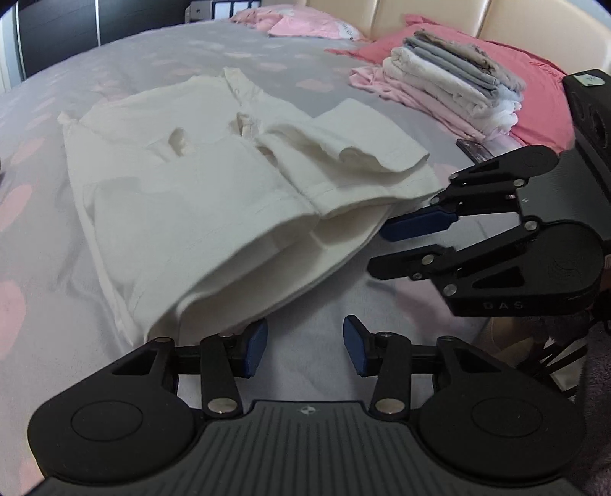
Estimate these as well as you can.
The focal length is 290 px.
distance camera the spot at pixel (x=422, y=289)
20.5cm
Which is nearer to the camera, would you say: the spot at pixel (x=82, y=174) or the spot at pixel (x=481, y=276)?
The spot at pixel (x=481, y=276)
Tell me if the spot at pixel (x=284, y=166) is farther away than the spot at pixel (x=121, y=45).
No
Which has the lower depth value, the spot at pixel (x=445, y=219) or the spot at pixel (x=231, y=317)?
The spot at pixel (x=231, y=317)
